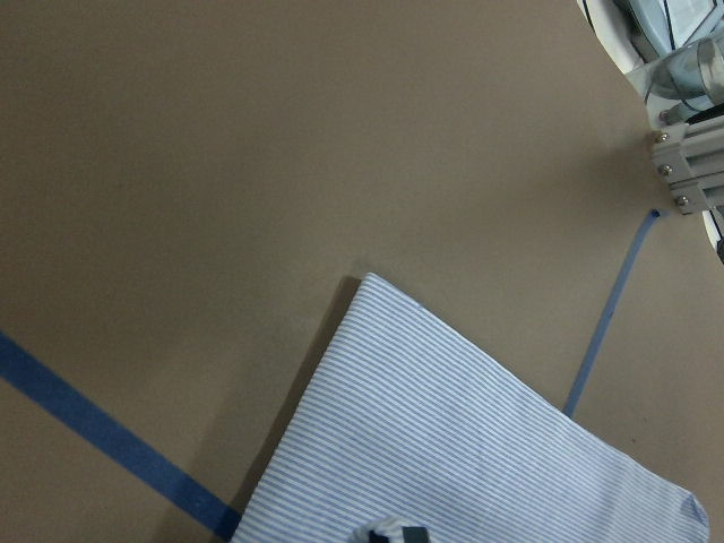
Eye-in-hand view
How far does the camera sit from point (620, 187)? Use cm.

38.7 cm.

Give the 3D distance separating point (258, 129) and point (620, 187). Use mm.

Just about 285 mm.

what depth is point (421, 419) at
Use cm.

It's about 25.1 cm away.

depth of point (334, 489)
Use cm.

21.6 cm.

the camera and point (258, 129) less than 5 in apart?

nope

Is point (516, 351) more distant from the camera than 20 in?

nope

